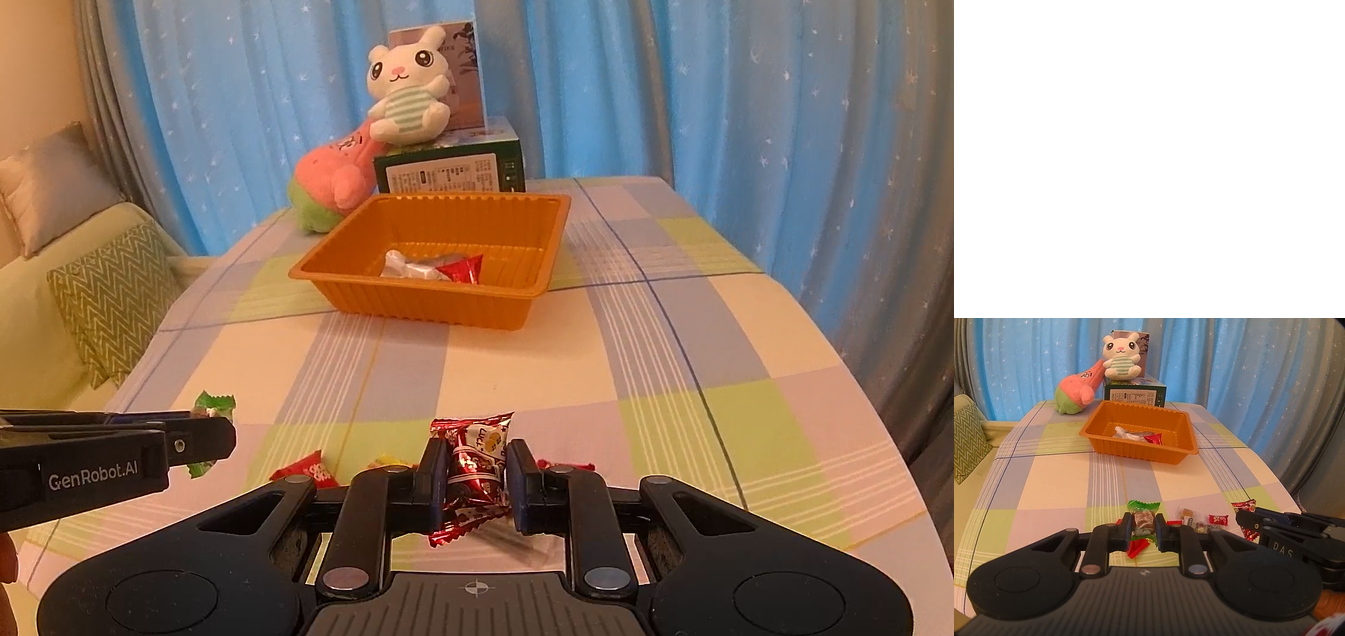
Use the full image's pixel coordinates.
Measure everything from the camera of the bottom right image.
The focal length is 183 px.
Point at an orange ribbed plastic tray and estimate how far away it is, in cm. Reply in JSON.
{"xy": [1140, 455], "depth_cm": 43.3}
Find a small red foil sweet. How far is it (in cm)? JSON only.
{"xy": [1219, 519], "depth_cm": 31.2}
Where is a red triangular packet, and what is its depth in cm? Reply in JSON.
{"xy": [1154, 438], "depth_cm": 45.5}
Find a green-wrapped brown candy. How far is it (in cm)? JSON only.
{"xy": [1143, 517], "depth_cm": 14.3}
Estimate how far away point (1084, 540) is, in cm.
9.1
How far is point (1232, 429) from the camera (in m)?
0.949
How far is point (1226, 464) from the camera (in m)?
0.480
